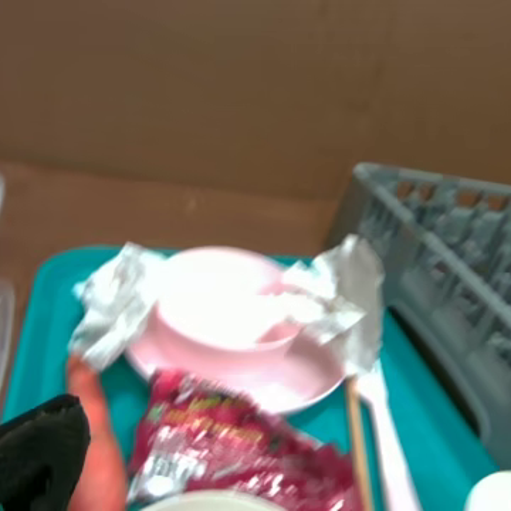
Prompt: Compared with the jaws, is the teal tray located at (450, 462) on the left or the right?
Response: right

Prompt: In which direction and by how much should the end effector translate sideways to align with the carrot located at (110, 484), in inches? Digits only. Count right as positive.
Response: -3.8

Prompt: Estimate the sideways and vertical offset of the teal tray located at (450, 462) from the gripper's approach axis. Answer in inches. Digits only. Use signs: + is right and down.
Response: [4.0, 8.0]

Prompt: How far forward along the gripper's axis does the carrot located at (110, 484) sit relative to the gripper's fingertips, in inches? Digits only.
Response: 3.1

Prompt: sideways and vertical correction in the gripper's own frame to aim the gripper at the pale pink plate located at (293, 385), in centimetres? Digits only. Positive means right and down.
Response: [-1.1, 16.1]

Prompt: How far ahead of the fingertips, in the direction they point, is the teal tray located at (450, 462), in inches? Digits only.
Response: 6.3

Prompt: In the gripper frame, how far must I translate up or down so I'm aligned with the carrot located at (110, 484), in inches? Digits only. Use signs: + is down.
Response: 4.9

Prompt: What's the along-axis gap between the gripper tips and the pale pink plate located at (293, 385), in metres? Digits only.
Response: 0.192

